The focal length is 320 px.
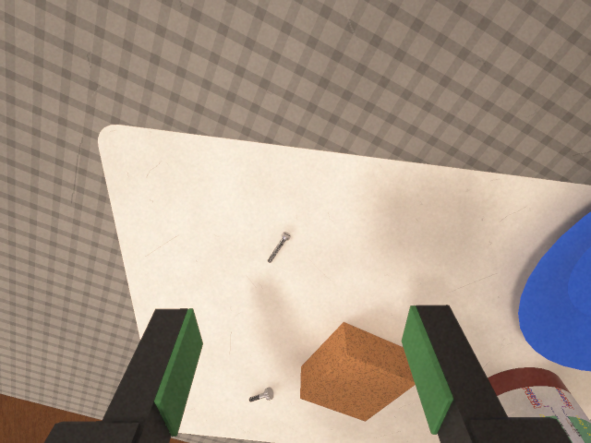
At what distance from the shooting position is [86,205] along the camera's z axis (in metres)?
0.185

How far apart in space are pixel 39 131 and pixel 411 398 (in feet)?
1.060

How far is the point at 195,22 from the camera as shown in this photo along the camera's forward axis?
13.5 cm

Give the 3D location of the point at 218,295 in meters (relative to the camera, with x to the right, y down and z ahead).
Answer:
(-0.053, 0.051, 0.218)

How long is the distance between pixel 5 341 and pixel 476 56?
37.4 cm

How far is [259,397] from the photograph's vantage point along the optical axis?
0.888ft

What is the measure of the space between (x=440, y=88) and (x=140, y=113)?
14.2cm

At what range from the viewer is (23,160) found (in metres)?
0.171

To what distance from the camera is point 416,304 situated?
0.214 meters

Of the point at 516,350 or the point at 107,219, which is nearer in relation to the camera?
the point at 107,219

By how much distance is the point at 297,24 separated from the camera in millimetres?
133

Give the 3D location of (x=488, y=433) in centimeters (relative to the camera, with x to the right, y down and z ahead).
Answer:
(4.8, 5.3, 7.9)

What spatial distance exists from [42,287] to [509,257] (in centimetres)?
30.7

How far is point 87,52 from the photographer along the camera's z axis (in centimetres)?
14.2

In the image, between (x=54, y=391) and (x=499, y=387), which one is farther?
(x=54, y=391)

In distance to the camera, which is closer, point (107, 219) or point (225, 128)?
point (225, 128)

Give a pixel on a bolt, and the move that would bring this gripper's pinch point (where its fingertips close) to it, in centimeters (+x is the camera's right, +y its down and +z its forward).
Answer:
(284, 238), offset (-0.8, -3.0, 6.1)

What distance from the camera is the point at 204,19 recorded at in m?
0.134

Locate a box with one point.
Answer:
(355,373)
